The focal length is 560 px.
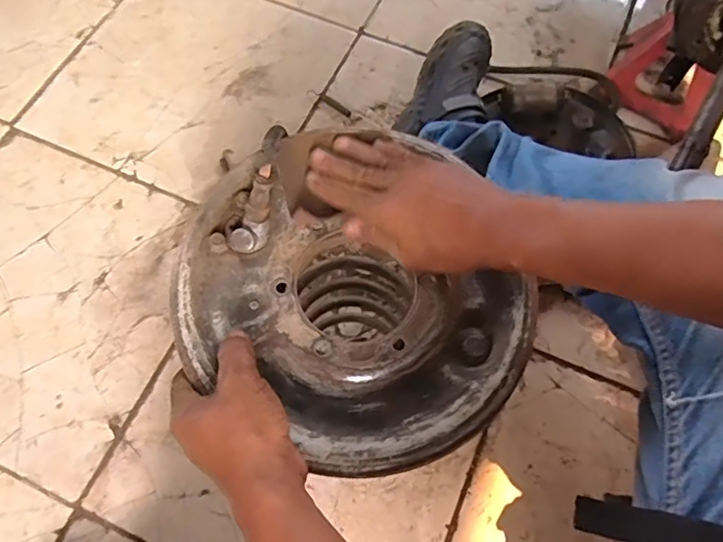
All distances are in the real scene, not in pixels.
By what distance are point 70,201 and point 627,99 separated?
84.6 centimetres

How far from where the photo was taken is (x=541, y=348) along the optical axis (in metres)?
0.734

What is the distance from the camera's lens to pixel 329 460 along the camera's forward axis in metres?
0.373

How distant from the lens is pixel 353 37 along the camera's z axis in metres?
0.927

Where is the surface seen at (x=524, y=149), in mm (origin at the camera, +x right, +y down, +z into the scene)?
(191, -142, 650)

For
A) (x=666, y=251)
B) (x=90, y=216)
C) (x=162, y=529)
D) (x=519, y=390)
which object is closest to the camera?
(x=666, y=251)

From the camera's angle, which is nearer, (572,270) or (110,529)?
(572,270)

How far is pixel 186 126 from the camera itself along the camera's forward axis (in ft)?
2.769

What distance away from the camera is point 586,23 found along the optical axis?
96.3 cm

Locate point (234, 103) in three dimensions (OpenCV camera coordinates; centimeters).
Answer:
(-19.9, -26.1, 86.7)

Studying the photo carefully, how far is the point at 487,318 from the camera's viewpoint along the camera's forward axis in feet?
1.429

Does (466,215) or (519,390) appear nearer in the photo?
(466,215)

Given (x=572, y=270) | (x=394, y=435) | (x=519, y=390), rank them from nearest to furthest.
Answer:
(x=572, y=270), (x=394, y=435), (x=519, y=390)

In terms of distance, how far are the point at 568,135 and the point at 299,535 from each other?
2.292 ft

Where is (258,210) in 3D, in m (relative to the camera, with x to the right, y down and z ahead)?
(-0.078, -0.046, 0.422)

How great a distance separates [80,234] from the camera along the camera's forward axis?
2.543ft

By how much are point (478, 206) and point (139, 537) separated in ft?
1.796

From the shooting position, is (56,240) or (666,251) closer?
(666,251)

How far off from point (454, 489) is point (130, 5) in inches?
35.75

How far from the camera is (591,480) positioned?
26.29 inches

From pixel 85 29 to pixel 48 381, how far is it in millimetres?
583

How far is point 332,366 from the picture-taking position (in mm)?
407

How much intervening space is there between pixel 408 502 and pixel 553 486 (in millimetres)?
174
